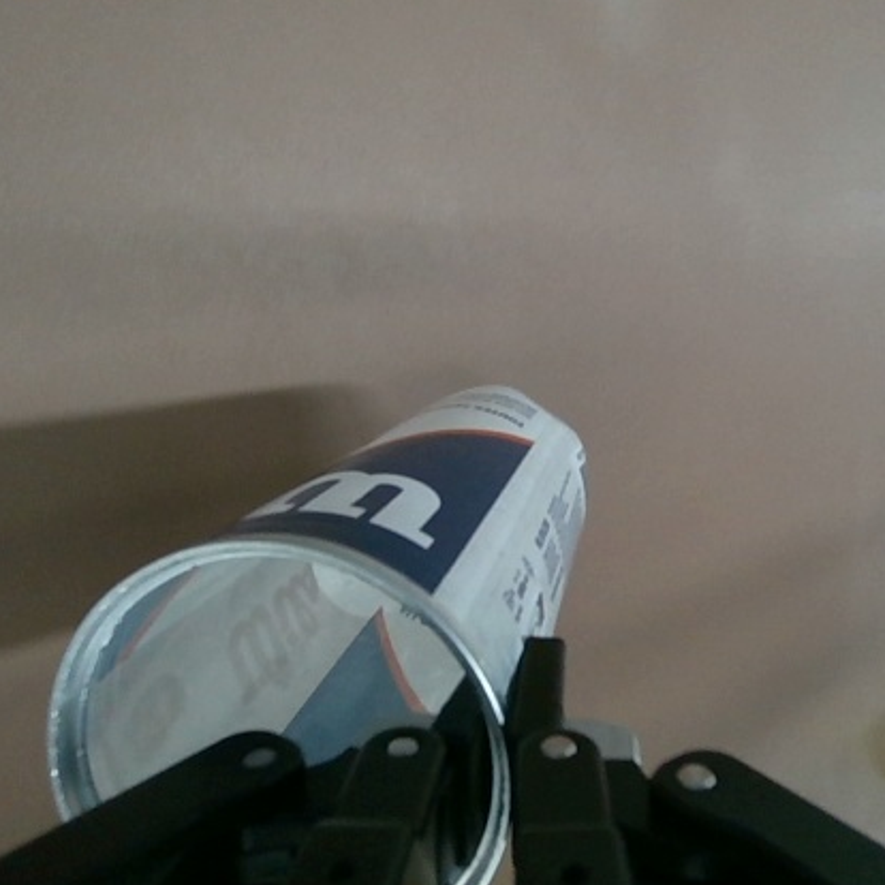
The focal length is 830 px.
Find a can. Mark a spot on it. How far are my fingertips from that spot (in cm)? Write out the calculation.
Where the fingertips would meet: at (514, 717), depth ≈ 16.4 cm
Can: at (396, 578), depth ≈ 13.1 cm
Forward = object depth - fingertip depth = 13.1 - 16.4 = -3.3 cm
Right of the fingertips ≈ -1.7 cm
Down from the fingertips ≈ -3.5 cm
Straight-line distance = √(forward² + right² + down²) = √((-3.3)² + (-1.7)² + (-3.5)²) = 5.1 cm
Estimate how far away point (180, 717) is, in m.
0.16
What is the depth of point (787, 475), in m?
0.60
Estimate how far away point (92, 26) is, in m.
0.28
